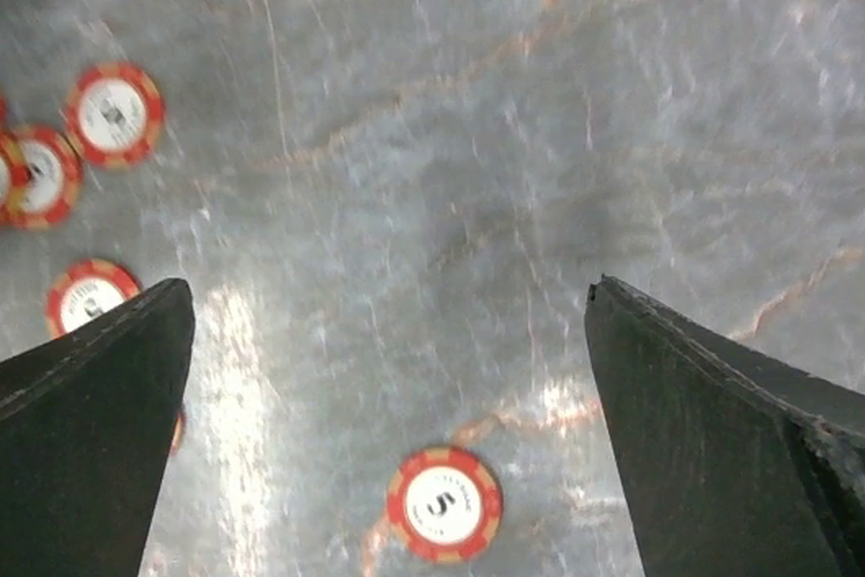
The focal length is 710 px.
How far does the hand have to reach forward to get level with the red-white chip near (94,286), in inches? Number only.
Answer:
2.5
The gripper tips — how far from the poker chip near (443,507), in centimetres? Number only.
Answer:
13.3
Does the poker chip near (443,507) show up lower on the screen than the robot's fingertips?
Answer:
yes
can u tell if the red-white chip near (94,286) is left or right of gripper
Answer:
left
